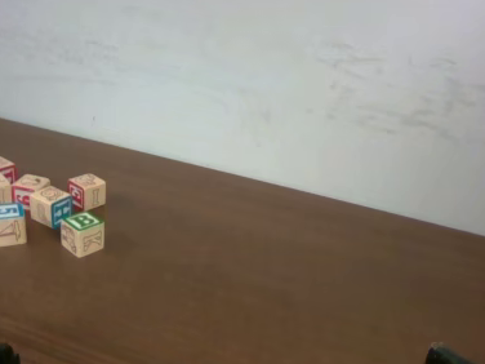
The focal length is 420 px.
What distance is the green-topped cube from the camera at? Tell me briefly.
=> The camera is 396 millimetres from the green-topped cube.
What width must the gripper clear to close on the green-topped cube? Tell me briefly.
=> Probably around 40 millimetres.
